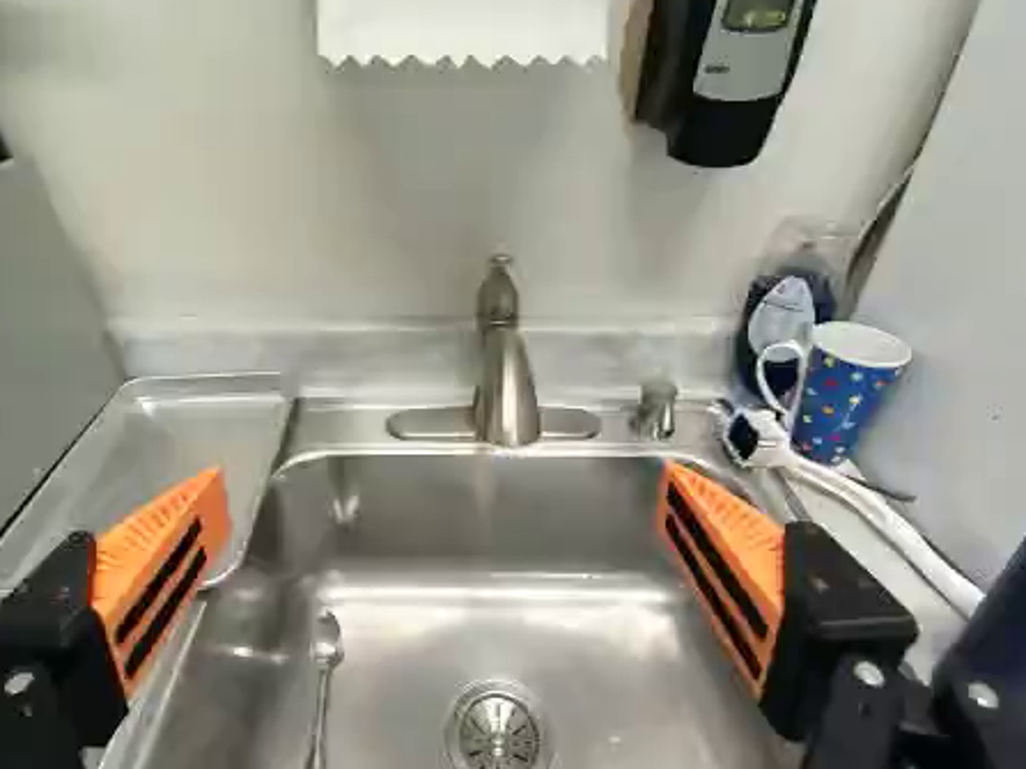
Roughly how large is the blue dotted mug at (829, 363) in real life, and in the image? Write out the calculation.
Real span ≈ 12.6 cm
Opposite edges: (789, 427), (855, 324)
Span in the image = sqrt((855 - 789)^2 + (427 - 324)^2) = 122 px
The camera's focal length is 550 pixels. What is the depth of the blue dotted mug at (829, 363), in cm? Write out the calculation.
Distance from the camera = focal length * real span / span in the image = 550 * 12.6 / 122 = 56.8 cm
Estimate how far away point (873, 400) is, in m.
0.54
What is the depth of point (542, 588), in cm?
67.8
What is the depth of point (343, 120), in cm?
57.3
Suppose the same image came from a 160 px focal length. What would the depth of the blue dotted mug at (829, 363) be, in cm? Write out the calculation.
Distance from the camera = focal length * real span / span in the image = 160 * 12.6 / 122 = 16.5 cm
